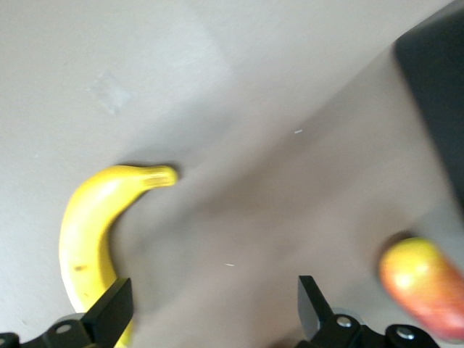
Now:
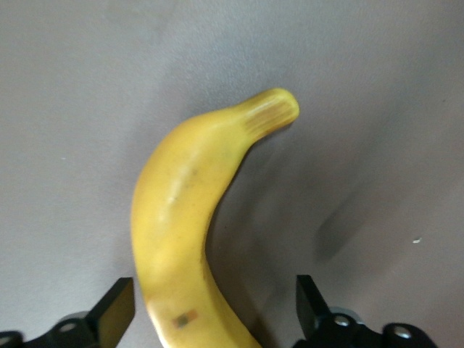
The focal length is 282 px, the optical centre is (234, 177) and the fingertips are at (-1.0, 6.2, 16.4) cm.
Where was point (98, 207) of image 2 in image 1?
[51, 189]
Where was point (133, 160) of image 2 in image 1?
[82, 171]
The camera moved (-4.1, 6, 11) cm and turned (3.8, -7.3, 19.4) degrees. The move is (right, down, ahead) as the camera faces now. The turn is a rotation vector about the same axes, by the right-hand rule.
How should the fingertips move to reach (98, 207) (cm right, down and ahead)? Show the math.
Match in image 1: (51, 189)
Lens distortion: small
With the camera's turn undone = (51, 189) rotated by (-3.8, 7.3, -19.4) degrees = (112, 257)
Parallax in y = 257 - 207 = 50 px
Pixels from centre = 257 - 177 = 80 px
Depth = (focal length * move down - pixels from centre * move ahead) / parallax = (282 * 6 - 80 * 11) / 50 = (1692 - 880) / 50 = 812 / 50 = 16.2 cm
Right of the camera = (x - centre x) * depth / focal length = (98 - 234) * 16.2 / 282 = -7.8 cm
Down from the camera = (y - centre y) * depth / focal length = (207 - 177) * 16.2 / 282 = 1.7 cm
Offset = (right, down, depth) - fingertips = (-7.8, 1.7, 16.2) - (-1.0, 6.2, 16.4) = (-6.8, -4.5, -0.2) cm
Would closing now pinch that exact spot? no
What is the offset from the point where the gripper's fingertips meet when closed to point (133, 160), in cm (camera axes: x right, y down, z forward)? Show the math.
Match in image 1: (82, 171)
Lens distortion: small
With the camera's turn undone = (82, 171) rotated by (-3.8, 7.3, -19.4) degrees = (133, 232)
Parallax in y = 232 - 160 = 72 px
Pixels from centre = 232 - 177 = 55 px
Depth = (focal length * move down - pixels from centre * move ahead) / parallax = (282 * 6 - 55 * 11) / 72 = (1692 - 605) / 72 = 1087 / 72 = 15.1 cm
Right of the camera = (x - centre x) * depth / focal length = (133 - 234) * 15.1 / 282 = -5.4 cm
Down from the camera = (y - centre y) * depth / focal length = (160 - 177) * 15.1 / 282 = -0.9 cm
Offset = (right, down, depth) - fingertips = (-5.4, -0.9, 15.1) - (-1.0, 6.2, 16.4) = (-4.4, -7.1, -1.3) cm
Would closing now pinch that exact spot? no
